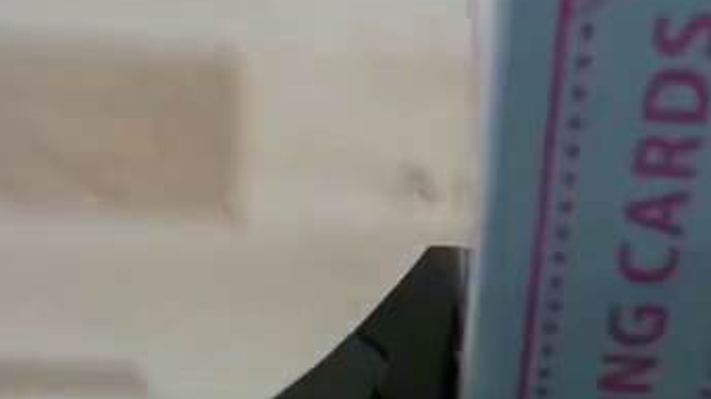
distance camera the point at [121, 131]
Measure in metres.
Somewhere near 0.192 metres.
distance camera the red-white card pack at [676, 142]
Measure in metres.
Somewhere near 0.044 metres.
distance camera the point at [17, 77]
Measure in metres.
Somewhere near 0.193 metres.
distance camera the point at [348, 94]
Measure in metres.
Somewhere near 0.183 metres.
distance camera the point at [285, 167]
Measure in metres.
Somewhere near 0.188 metres.
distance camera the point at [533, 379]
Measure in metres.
Somewhere near 0.053 metres.
